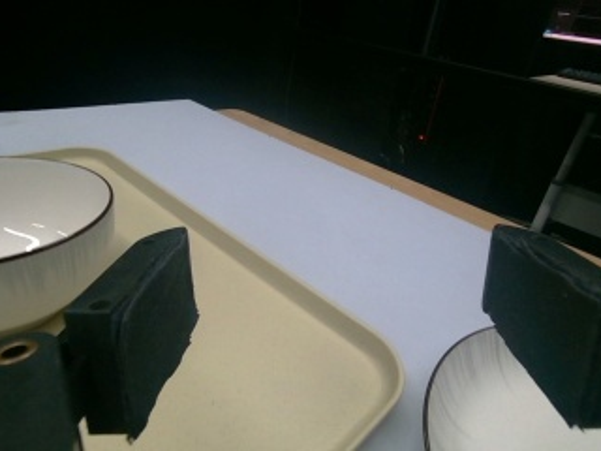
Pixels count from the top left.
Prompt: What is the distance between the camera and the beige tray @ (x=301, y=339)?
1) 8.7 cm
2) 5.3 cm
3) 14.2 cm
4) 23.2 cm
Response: 4

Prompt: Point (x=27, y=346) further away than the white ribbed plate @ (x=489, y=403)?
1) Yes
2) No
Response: 2

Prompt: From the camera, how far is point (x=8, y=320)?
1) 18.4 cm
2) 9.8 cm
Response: 1

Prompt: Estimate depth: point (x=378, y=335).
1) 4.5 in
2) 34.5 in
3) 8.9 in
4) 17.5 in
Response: 3

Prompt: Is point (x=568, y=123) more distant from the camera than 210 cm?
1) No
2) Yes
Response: 1

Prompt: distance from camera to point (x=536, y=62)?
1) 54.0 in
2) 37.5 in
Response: 1

